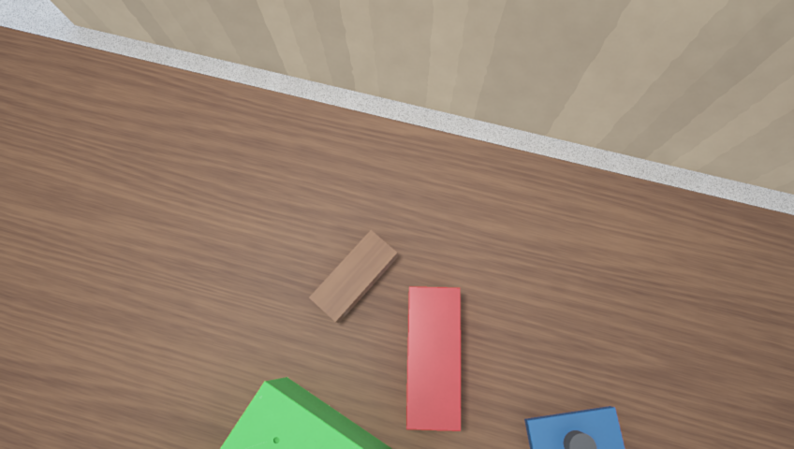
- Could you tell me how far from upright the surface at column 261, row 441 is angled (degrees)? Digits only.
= 90
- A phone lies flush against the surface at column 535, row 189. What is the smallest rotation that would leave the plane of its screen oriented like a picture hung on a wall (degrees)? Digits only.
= 90
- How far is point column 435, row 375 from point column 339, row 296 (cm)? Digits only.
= 10.4
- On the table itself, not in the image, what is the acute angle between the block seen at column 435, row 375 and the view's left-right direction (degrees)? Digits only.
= 89
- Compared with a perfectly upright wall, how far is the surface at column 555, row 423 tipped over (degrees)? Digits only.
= 90
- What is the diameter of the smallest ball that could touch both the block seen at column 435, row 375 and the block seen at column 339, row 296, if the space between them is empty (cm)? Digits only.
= 2.8
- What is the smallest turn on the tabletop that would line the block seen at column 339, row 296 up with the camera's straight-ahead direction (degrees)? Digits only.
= 46
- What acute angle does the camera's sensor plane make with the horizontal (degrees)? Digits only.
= 14
